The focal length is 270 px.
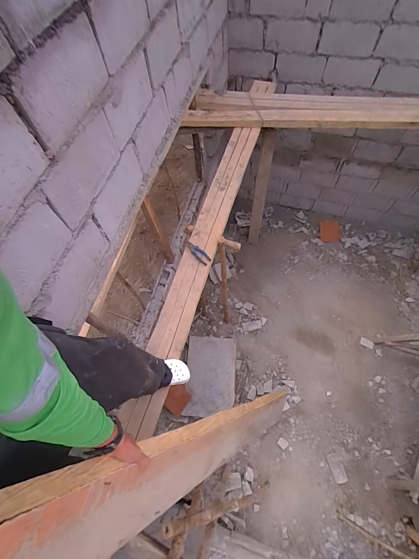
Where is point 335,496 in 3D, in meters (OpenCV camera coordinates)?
(0.978, 1.676, 2.113)

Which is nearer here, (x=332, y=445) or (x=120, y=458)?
(x=120, y=458)

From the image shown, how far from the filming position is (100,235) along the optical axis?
1.097 meters

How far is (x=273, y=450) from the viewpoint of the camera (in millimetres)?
2254

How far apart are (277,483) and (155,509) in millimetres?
1776

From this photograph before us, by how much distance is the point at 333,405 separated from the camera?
2400 millimetres

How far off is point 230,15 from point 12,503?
275.4cm

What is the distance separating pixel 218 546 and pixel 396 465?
4.862 ft

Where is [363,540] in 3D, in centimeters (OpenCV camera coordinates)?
(111.3, 188.0, 196.7)

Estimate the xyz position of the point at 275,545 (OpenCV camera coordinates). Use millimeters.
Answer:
(474, 1902, 1953)

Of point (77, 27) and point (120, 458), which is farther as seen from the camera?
point (77, 27)

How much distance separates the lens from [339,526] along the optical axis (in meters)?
2.026

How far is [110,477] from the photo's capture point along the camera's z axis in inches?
22.89

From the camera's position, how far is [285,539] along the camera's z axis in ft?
6.545

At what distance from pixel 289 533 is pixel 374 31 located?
3.651 m

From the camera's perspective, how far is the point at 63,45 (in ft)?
2.418

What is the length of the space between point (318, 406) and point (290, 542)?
97.9cm

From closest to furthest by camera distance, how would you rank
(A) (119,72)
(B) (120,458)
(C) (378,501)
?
(B) (120,458) < (A) (119,72) < (C) (378,501)

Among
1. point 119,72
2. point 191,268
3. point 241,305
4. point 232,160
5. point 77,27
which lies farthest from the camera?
point 241,305

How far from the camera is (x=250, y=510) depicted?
2078mm

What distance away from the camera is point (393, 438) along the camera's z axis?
2.239 m

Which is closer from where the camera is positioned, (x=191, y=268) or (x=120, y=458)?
(x=120, y=458)

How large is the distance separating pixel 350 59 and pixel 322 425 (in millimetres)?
2919
